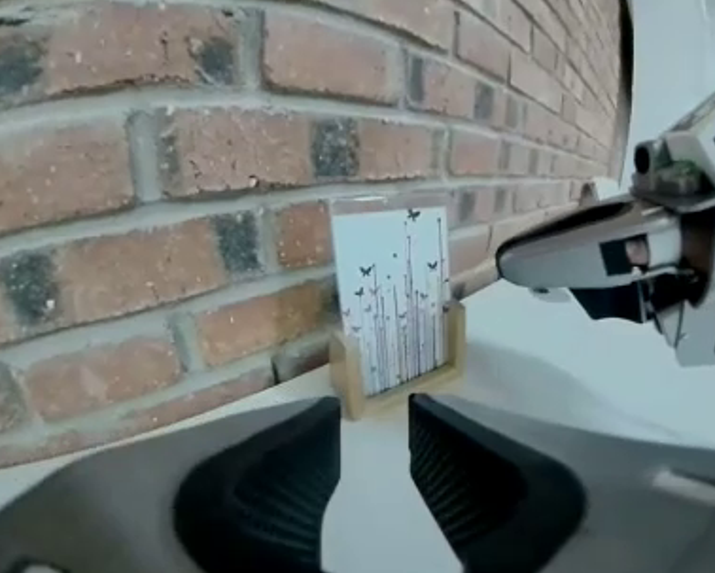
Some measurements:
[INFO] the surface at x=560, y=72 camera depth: 355 mm.
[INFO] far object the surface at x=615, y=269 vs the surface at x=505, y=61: The surface at x=505, y=61.
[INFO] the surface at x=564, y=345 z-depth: 259 mm.
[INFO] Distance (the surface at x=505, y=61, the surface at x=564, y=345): 337 mm.
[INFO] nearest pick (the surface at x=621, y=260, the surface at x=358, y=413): The surface at x=621, y=260.
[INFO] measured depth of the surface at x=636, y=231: 104 mm.
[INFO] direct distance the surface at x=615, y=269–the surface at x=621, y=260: 6 mm.
